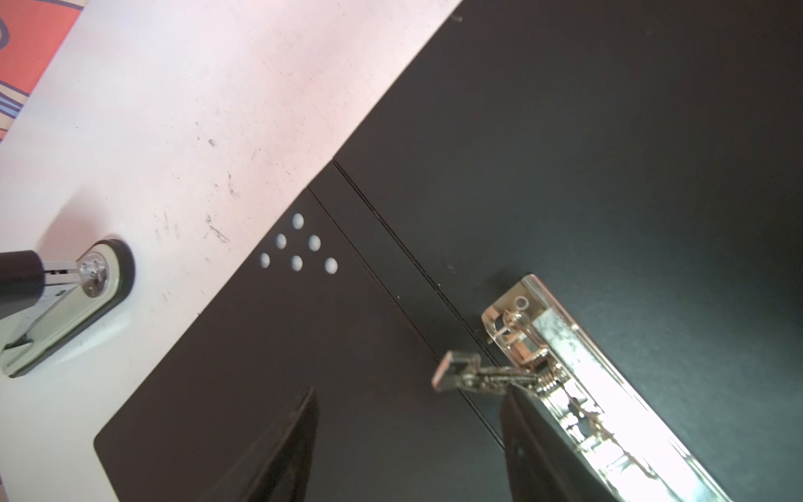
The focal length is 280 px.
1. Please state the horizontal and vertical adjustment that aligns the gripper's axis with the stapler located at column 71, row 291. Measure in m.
Left: 0.223 m, then down: 0.023 m
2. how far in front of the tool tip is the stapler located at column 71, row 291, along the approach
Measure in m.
0.098 m
